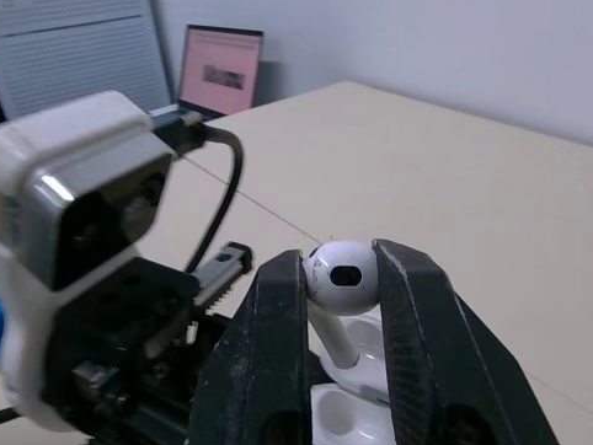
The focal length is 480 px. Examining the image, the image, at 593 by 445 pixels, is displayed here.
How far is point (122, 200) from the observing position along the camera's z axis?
134 millimetres

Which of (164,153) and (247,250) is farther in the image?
(247,250)

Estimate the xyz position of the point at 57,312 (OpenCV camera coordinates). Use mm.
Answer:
(-72, 27, 145)

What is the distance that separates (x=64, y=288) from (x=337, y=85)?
0.785 metres

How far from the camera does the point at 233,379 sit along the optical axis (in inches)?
2.53

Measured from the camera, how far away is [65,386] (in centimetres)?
14.8

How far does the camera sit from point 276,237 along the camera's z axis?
0.461m

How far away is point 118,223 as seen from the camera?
14.1 cm

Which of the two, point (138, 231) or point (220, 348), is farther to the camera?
point (138, 231)

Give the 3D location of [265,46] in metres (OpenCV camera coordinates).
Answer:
(-0.069, -0.387, 1.048)

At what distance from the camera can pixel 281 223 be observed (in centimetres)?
48.3

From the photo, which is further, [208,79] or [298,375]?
[208,79]

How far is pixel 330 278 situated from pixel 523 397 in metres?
0.042

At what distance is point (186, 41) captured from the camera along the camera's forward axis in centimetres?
120.5

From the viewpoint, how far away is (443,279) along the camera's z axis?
78 millimetres

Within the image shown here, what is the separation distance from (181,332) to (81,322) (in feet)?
0.103

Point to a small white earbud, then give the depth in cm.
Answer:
[340, 274], 9.6 cm

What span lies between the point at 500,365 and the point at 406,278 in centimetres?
2.0
